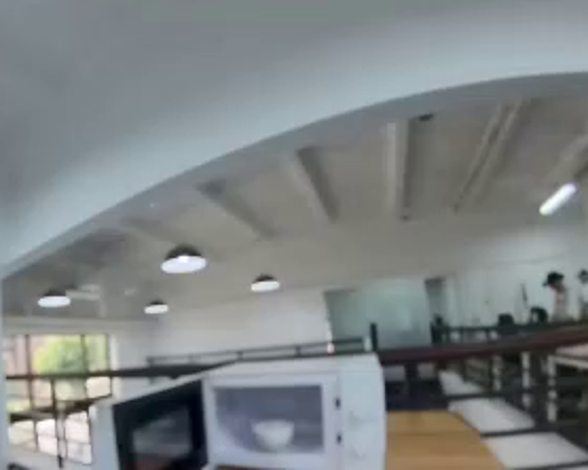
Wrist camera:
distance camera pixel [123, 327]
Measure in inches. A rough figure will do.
193

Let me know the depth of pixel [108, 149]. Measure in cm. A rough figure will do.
217

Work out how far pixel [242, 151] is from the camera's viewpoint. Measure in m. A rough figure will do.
1.82

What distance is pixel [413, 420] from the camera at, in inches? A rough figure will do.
41

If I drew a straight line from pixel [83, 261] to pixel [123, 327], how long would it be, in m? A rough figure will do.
1.45

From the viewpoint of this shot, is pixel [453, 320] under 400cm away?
No

